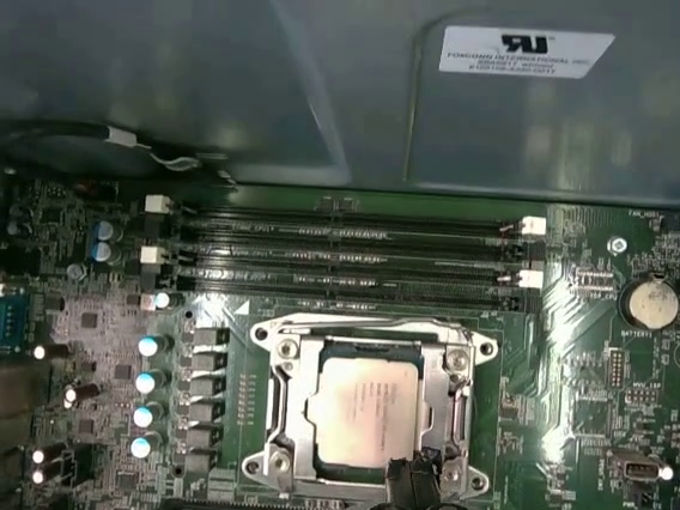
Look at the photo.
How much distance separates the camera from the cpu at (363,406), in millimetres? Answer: 192 millimeters
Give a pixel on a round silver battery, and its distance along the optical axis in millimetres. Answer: (654,303), 194 millimeters
